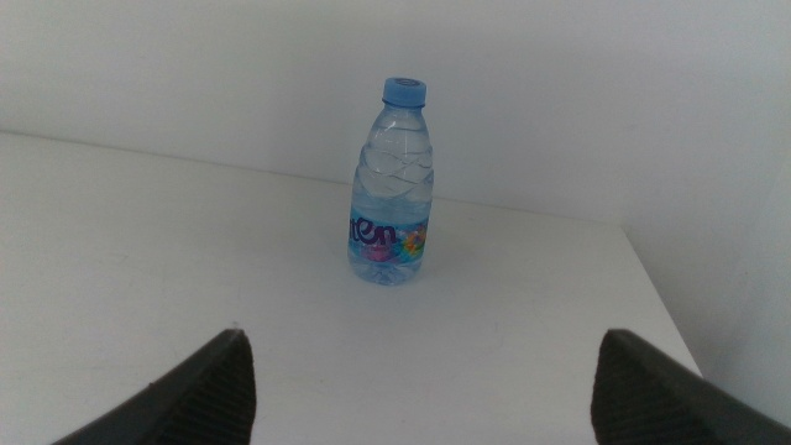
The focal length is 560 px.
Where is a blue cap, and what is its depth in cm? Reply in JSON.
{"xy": [404, 90], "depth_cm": 39.9}
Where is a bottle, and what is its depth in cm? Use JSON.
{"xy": [393, 174], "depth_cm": 42.2}
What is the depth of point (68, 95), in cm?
64.6
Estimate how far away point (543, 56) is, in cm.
57.2
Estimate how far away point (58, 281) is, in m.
0.417
